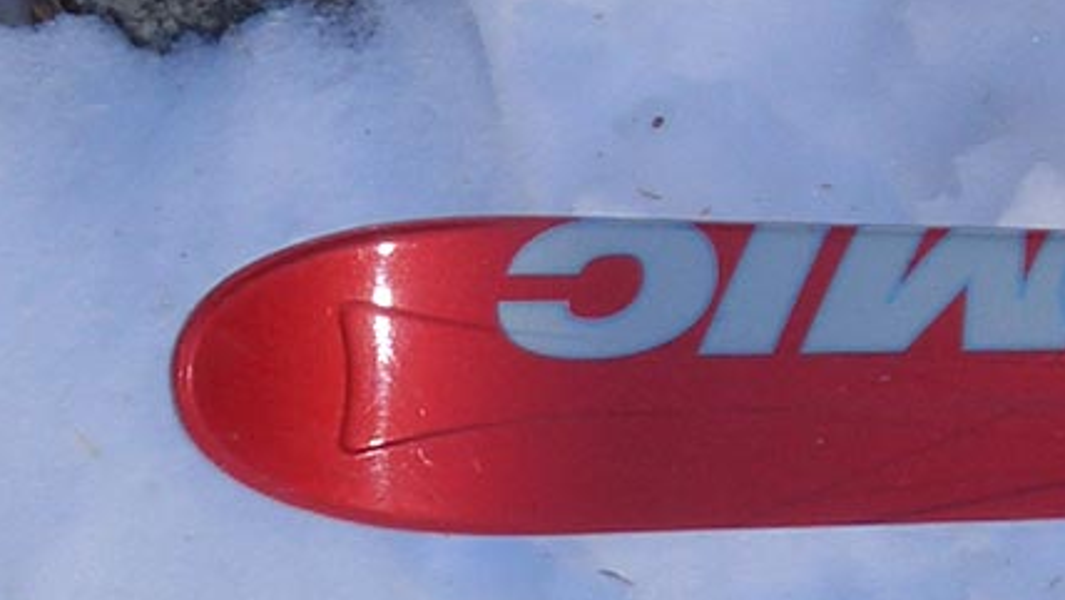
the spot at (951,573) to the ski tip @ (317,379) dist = 244 mm
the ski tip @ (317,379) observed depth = 823 mm
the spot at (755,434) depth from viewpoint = 816 mm
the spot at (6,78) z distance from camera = 911 mm
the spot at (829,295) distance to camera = 814 mm
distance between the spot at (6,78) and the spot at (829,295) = 333 mm
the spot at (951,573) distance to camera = 873 mm
